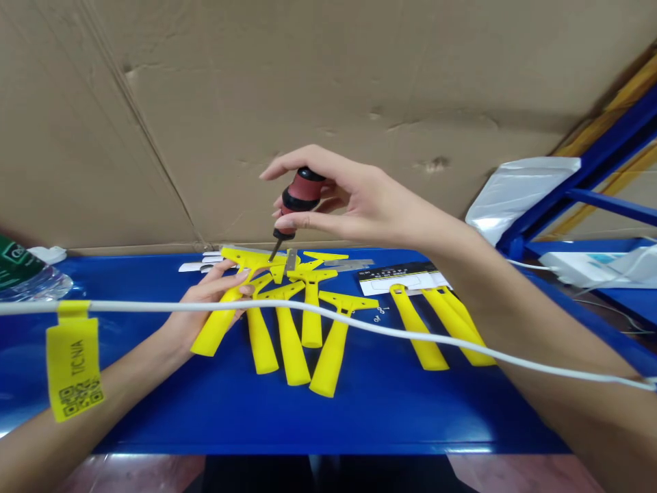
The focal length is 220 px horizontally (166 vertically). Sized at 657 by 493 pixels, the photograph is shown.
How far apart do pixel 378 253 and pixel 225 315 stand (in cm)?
36.6

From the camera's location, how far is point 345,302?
1.213 feet

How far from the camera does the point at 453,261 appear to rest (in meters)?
0.200

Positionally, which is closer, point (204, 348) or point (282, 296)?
point (204, 348)

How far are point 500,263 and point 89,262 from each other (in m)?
0.745

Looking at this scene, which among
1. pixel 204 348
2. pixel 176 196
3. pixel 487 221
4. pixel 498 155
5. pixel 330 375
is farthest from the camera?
pixel 487 221

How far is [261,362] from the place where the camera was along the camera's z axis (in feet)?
0.861

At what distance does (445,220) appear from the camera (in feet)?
0.621

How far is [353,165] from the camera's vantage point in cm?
16.2

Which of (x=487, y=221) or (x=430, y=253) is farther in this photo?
(x=487, y=221)

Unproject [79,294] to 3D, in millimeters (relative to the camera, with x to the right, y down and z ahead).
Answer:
(-491, 127, 335)

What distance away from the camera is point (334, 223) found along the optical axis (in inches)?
7.32

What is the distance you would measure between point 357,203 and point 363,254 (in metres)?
0.345

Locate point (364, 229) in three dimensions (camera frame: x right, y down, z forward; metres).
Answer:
(0.027, -0.018, 0.181)

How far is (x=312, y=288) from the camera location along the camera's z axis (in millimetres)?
390

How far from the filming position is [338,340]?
306mm

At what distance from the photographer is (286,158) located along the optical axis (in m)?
0.160

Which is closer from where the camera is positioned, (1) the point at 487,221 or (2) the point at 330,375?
(2) the point at 330,375

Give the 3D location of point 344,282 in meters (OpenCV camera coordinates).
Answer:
(0.027, 0.090, 0.424)

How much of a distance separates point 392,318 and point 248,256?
26.0cm

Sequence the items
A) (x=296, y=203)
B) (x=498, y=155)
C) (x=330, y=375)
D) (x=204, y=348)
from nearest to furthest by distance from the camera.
(x=296, y=203)
(x=204, y=348)
(x=330, y=375)
(x=498, y=155)

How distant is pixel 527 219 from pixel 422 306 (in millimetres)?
336

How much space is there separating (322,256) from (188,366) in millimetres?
341
